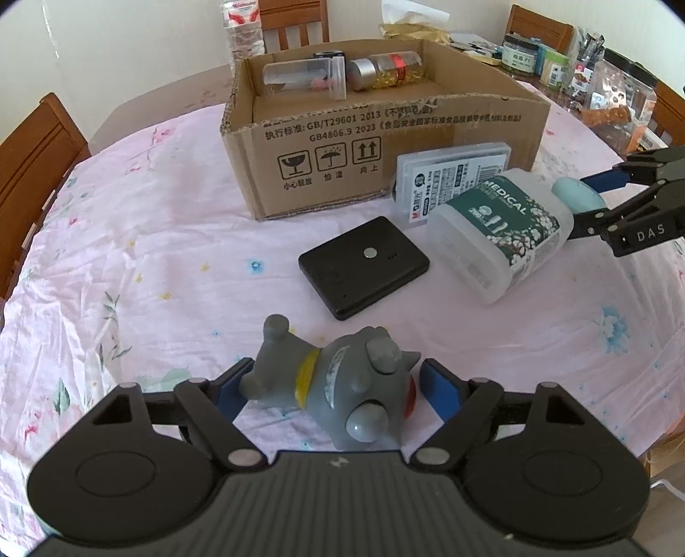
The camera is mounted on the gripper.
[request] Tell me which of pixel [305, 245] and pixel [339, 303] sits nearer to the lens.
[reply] Pixel [339, 303].
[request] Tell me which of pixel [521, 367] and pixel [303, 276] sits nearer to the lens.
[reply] Pixel [521, 367].
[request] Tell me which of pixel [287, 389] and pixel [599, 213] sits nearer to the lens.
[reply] Pixel [287, 389].
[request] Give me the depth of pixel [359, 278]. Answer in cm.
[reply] 18.5 centimetres.
